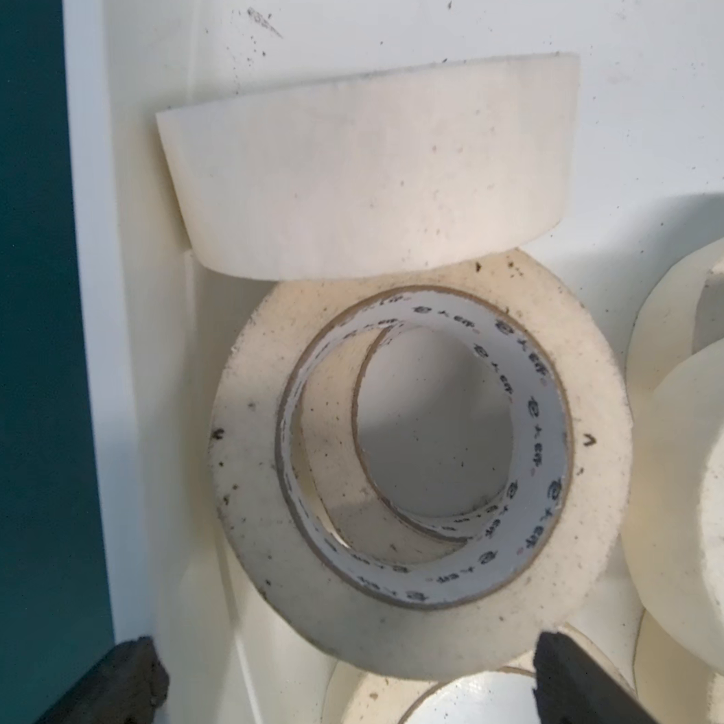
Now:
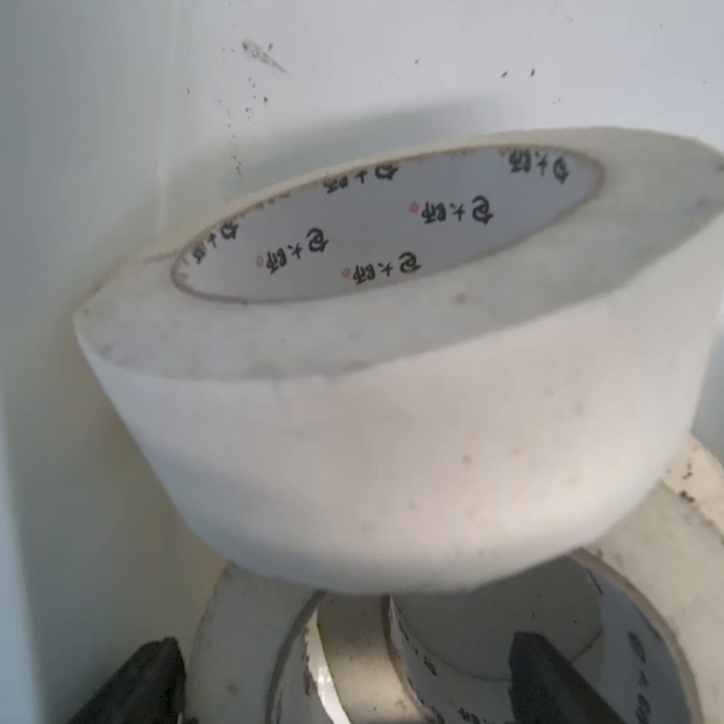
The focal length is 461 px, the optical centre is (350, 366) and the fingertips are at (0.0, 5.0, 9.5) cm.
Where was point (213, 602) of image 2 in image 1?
[239, 342]
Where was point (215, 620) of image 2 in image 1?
[240, 354]
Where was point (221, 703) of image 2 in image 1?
[242, 416]
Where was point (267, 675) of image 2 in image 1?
[278, 395]
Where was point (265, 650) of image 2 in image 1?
[278, 375]
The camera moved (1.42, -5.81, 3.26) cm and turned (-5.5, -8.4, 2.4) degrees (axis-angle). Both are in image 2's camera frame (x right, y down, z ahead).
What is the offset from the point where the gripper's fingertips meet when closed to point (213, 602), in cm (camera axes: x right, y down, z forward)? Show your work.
Match in image 1: (239, 342)
Lens distortion: small
Corrected for the turn = (239, 342) rotated by (5.5, 8.4, -2.4) degrees = (306, 302)
Disparity in y = 302 - 602 = -300 px
Pixels from centre = 302 - 366 = -64 px
Depth = (focal length · move down - pixels from centre · move ahead) / disparity = (461 · (-5.81) - (-64) · 3.26) / (-300) = (-2678.41 - (-208.64)) / (-300) = -2469.77 / (-300) = 8.2 cm
Right of the camera ≈ -2.4 cm
Down from the camera ≈ 3.9 cm
Offset = (right, down, depth) - fingertips = (-2.4, 3.9, 8.2) - (0.0, 5.0, 9.5) = (-2.4, -1.1, -1.3) cm
Is that point where the fingertips would close? maybe
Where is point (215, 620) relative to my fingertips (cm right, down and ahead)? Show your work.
Match in image 1: (240, 354)
Lens distortion: small
Corrected for the turn = (240, 354) rotated by (5.5, 8.4, -2.4) degrees = (308, 313)
Disparity in y = 313 - 620 = -307 px
Pixels from centre = 313 - 366 = -53 px
Depth = (focal length · move down - pixels from centre · move ahead) / disparity = (461 · (-5.81) - (-53) · 3.26) / (-307) = (-2678.41 - (-172.78)) / (-307) = -2505.63 / (-307) = 8.2 cm
Right of the camera ≈ -2.4 cm
Down from the camera ≈ 4.2 cm
Offset = (right, down, depth) - fingertips = (-2.4, 4.2, 8.2) - (0.0, 5.0, 9.5) = (-2.4, -0.8, -1.3) cm
Is that point where the fingertips would close? maybe
